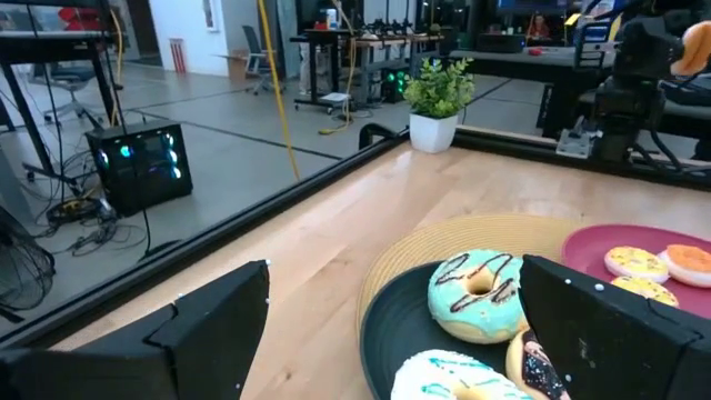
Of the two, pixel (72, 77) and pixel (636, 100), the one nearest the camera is pixel (636, 100).
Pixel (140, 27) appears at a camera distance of 5.83 m.
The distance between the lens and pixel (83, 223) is 2.16 m.
